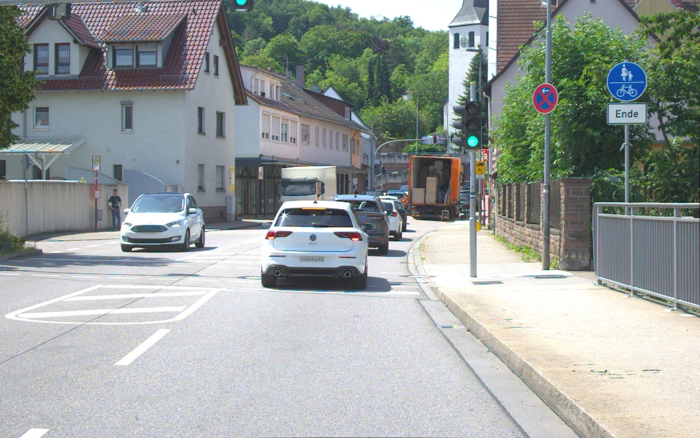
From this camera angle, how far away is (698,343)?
12.1m

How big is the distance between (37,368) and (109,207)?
135ft

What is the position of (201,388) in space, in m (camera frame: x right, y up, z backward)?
(-1.16, -1.37, -9.89)

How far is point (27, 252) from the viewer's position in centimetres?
2859

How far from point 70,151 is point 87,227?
12910 millimetres

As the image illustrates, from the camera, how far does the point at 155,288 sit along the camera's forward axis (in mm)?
19969

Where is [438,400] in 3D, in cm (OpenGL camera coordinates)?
(70, -141, -960)

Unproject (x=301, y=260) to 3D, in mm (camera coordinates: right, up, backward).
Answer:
(-736, -721, -19863)

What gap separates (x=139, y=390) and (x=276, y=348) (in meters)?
2.93

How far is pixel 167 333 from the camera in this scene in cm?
1363

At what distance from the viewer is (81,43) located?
2482 inches

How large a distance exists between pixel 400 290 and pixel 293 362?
350 inches

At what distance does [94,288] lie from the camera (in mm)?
19329

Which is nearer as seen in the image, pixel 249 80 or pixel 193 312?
pixel 193 312

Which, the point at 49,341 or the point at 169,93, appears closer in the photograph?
the point at 49,341

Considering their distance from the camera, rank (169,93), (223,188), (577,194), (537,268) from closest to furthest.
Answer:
1. (577,194)
2. (537,268)
3. (169,93)
4. (223,188)

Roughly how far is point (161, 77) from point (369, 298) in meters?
45.1

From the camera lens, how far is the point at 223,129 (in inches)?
2611

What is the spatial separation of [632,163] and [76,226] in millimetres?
26978

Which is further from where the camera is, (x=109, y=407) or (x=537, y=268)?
(x=537, y=268)

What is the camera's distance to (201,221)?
34.2 m

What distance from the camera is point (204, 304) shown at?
1732cm

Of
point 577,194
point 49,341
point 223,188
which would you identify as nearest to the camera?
point 49,341
